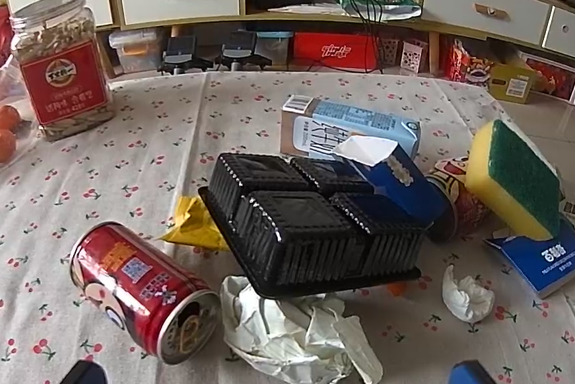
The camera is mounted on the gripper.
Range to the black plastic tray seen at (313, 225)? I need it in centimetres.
Roughly 20.3 centimetres.
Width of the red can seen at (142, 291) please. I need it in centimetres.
Roughly 4.7 centimetres.
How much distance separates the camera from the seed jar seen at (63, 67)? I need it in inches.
Roughly 13.5 inches.
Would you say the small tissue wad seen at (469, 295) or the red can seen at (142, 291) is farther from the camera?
The small tissue wad.
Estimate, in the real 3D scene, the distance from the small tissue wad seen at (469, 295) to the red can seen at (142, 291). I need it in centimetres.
Roughly 20.3 centimetres.
